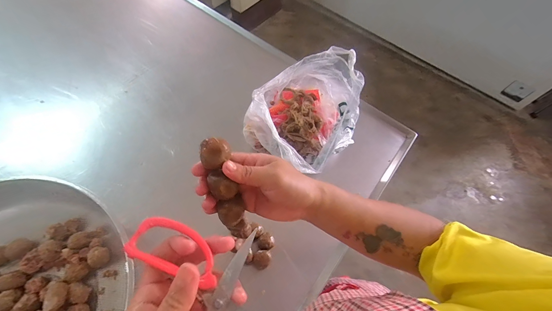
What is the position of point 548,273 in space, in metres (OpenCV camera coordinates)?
(0.225, 0.097, 0.207)

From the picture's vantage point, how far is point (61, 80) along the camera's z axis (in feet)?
2.181

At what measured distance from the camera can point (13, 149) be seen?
0.566 metres

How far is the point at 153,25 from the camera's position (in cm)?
78.4

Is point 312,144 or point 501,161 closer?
point 312,144

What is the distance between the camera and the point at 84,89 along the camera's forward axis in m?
0.656

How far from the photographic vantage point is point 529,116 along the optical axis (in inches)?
69.87

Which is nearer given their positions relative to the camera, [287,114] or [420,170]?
[287,114]

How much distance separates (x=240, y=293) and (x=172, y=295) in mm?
51

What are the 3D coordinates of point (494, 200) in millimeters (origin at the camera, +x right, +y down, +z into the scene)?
(1267, 262, 1452)

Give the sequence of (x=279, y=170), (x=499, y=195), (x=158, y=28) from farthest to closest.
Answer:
1. (x=499, y=195)
2. (x=158, y=28)
3. (x=279, y=170)

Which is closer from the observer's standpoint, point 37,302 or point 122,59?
point 37,302

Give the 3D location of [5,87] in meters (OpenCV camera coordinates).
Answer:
(-0.689, -0.172, 0.638)

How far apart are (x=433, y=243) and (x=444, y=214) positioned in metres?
1.368

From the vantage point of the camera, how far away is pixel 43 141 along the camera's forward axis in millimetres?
584

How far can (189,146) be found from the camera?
601 millimetres

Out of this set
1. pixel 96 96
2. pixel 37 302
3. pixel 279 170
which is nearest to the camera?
pixel 279 170

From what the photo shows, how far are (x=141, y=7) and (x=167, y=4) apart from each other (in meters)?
0.081

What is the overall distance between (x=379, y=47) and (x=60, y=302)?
2079 mm

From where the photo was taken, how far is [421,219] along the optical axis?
332mm

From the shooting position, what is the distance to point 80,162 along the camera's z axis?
0.552 meters

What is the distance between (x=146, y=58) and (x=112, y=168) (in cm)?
35.4

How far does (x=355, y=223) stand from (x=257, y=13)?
2169 mm
